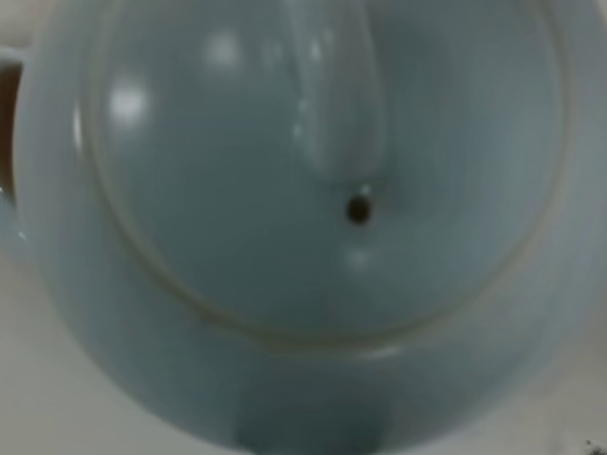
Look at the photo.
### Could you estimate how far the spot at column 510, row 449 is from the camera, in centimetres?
28.7 cm

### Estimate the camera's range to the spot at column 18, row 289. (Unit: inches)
12.7 in

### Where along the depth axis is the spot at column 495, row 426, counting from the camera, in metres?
0.284 m

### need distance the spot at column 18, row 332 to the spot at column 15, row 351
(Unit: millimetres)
10 mm

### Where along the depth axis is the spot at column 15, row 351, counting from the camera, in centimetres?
34.0 cm

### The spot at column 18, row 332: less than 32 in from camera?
Yes

